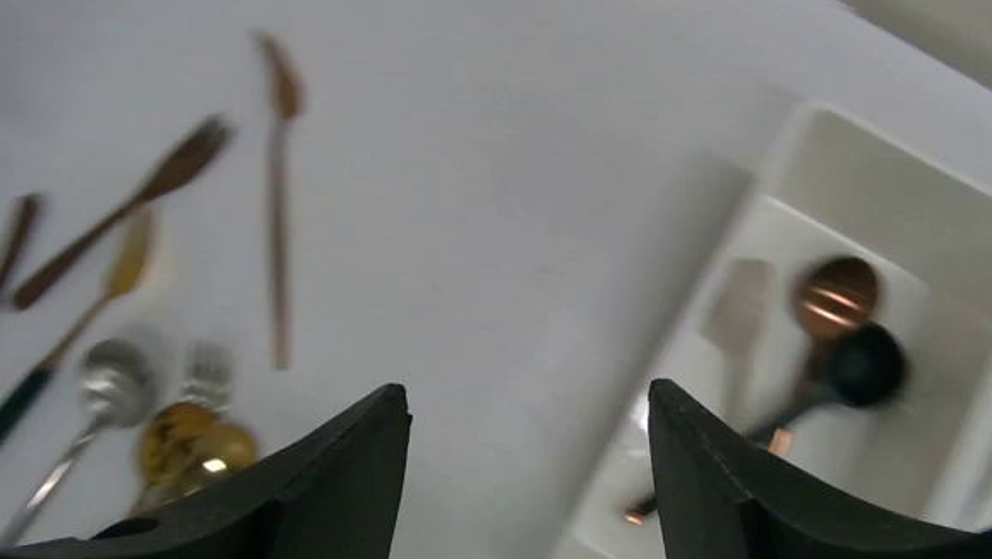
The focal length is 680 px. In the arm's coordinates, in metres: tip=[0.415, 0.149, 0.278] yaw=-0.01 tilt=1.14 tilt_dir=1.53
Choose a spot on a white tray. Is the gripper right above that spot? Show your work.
White tray: pixel (965, 261)
Going straight down, the gripper lands at: (520, 459)
Gap right in the picture: about 0.246 m
Gap up in the picture: about 0.102 m
Picture right, in the arm's axes = (cos(yaw), sin(yaw)) = (cos(-0.01), sin(-0.01)) = (1.000, -0.010)
Picture up, in the arm's axes = (-sin(yaw), cos(yaw)) = (0.010, 1.000)
Move = gap right * picture right + gap up * picture up = 0.246 * (1.000, -0.010) + 0.102 * (0.010, 1.000) = (0.247, 0.100) m
New position = tip + move = (0.415, 0.149) + (0.247, 0.100) = (0.662, 0.249) m
Distance to move = sqrt(0.247^2 + 0.100^2) = 0.266 m
Lined up (within 0.02 m)? 0.266 >= 0.02, so no
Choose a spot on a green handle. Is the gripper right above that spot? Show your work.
Green handle: pixel (17, 403)
Going straight down, the gripper lands at: (520, 459)
Gap right in the picture: about -0.284 m
Gap up in the picture: about 0.032 m
Picture right, in the arm's axes = (cos(yaw), sin(yaw)) = (cos(-0.01), sin(-0.01)) = (1.000, -0.010)
Picture up, in the arm's axes = (-sin(yaw), cos(yaw)) = (0.010, 1.000)
Move = gap right * picture right + gap up * picture up = -0.284 * (1.000, -0.010) + 0.032 * (0.010, 1.000) = (-0.284, 0.035) m
New position = tip + move = (0.415, 0.149) + (-0.284, 0.035) = (0.131, 0.184) m
Distance to move = sqrt((-0.284)^2 + 0.035^2) = 0.286 m
Lined up (within 0.02 m)? 0.286 >= 0.02, so no
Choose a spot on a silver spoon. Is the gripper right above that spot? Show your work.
Silver spoon: pixel (115, 372)
Going straight down, the gripper lands at: (520, 459)
Gap right in the picture: about -0.229 m
Gap up in the picture: about 0.049 m
Picture right, in the arm's axes = (cos(yaw), sin(yaw)) = (cos(-0.01), sin(-0.01)) = (1.000, -0.010)
Picture up, in the arm's axes = (-sin(yaw), cos(yaw)) = (0.010, 1.000)
Move = gap right * picture right + gap up * picture up = -0.229 * (1.000, -0.010) + 0.049 * (0.010, 1.000) = (-0.229, 0.051) m
New position = tip + move = (0.415, 0.149) + (-0.229, 0.051) = (0.186, 0.200) m
Distance to move = sqrt((-0.229)^2 + 0.051^2) = 0.235 m
Lined up (within 0.02 m)? 0.235 >= 0.02, so no
